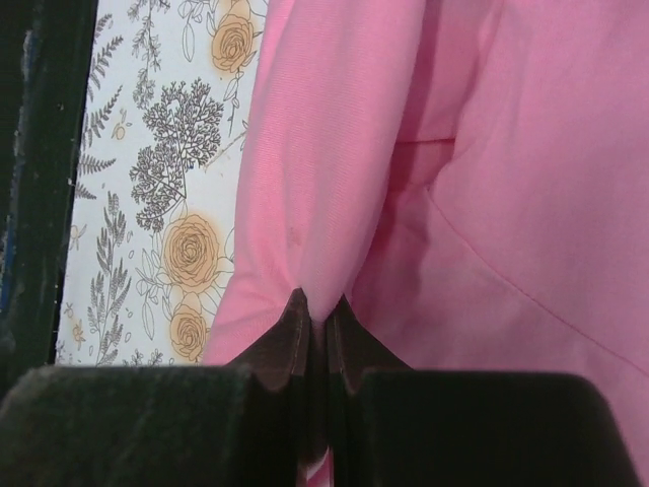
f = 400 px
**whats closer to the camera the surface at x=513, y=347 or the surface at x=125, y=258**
surface at x=513, y=347

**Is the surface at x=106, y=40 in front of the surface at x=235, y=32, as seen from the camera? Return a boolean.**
false

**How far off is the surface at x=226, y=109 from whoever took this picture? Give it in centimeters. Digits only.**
19.5

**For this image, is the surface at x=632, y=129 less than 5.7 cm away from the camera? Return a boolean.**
false

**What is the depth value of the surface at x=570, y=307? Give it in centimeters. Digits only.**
11.6

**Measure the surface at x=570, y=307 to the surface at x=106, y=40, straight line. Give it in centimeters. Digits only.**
27.9

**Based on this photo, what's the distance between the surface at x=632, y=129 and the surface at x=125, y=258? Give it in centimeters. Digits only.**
23.8

